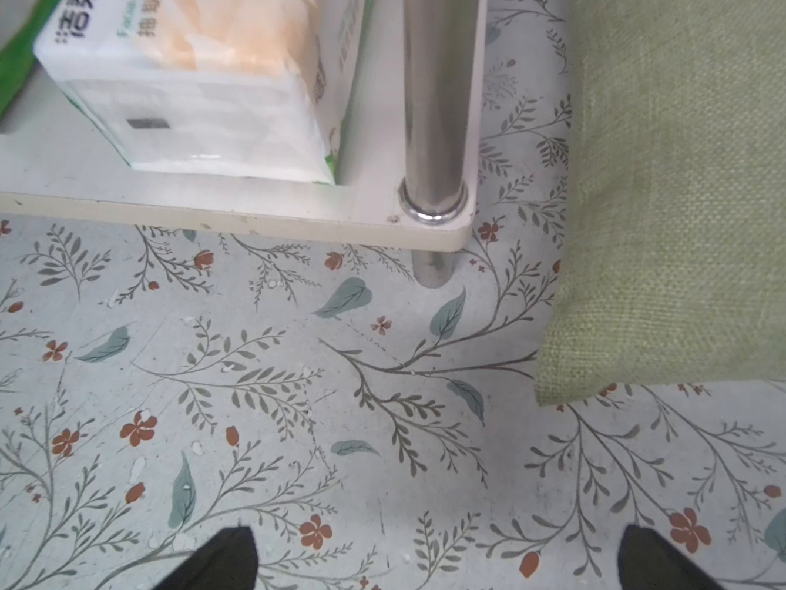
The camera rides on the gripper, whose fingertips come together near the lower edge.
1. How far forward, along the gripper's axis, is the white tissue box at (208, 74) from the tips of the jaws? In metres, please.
0.087 metres.
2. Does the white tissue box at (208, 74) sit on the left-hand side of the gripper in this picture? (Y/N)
Y.
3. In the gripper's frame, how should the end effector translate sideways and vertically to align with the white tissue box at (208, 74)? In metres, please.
0.076 metres left, 0.100 metres up.
